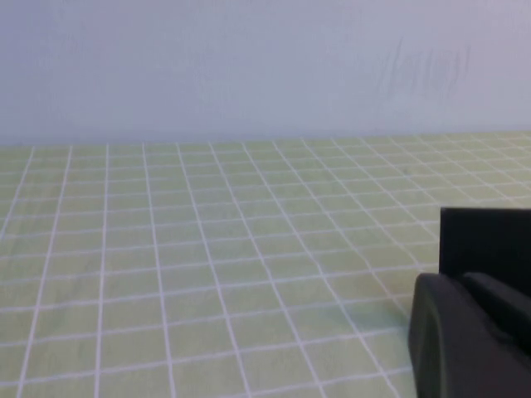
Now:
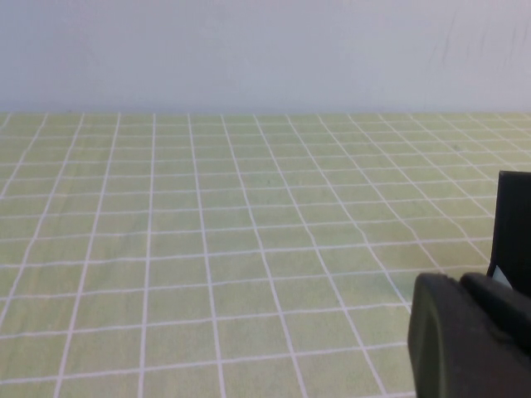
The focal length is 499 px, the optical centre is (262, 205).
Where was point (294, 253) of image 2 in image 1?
[250, 287]
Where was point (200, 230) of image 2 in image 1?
[155, 267]
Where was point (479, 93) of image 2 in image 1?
[425, 117]
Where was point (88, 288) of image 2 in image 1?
[39, 336]
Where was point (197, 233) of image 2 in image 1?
[152, 271]
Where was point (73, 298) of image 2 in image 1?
[24, 346]
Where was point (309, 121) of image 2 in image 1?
[264, 148]
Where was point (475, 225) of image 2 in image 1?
[424, 251]
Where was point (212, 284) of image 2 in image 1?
[168, 325]
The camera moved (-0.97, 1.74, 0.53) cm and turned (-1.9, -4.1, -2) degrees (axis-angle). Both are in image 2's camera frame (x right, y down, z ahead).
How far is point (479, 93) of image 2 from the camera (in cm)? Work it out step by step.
In image 1: (425, 117)
Lens distortion: small
Without the rotation = (425, 117) rotated by (1.9, 4.1, 2) degrees = (470, 104)
Shift in y = 104 − 93 = 11 px
Pixels from centre = 104 − 205 = -101 px
Depth = (focal length × move down − pixels from centre × move ahead) ÷ shift = (499 × 1.74 − (-101) × 0.53) ÷ 11 = (868.26 − (-53.53)) ÷ 11 = 921.79 ÷ 11 = 83.8 cm
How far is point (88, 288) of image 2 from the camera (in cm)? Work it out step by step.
In image 1: (39, 336)
Lens distortion: small
Without the rotation = (39, 336) rotated by (1.9, 4.1, 2) degrees = (78, 308)
Shift in y = 308 − 288 = 20 px
Pixels from centre = 308 − 205 = 103 px
Depth = (focal length × move down − pixels from centre × move ahead) ÷ shift = (499 × 1.74 − 103 × 0.53) ÷ 20 = (868.26 − 54.59) ÷ 20 = 813.67 ÷ 20 = 40.7 cm
